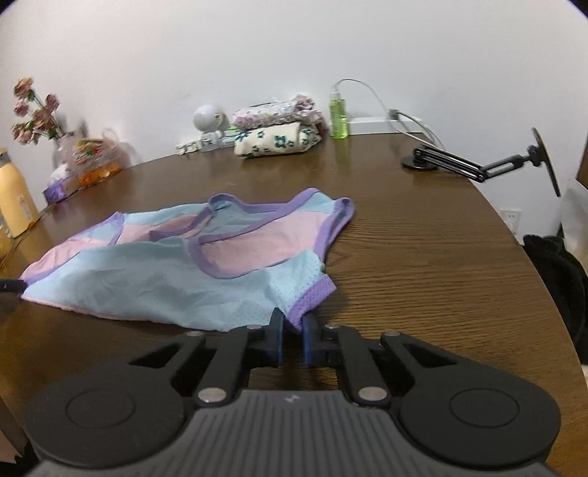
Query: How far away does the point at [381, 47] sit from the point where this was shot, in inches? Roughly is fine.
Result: 20 in
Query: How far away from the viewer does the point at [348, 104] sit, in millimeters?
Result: 624 mm
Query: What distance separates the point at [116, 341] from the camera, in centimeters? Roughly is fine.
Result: 18 cm
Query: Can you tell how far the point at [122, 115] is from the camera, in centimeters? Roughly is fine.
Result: 76 cm
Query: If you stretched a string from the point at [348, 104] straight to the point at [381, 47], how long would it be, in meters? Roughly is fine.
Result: 0.18 m
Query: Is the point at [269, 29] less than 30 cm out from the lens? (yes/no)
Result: no
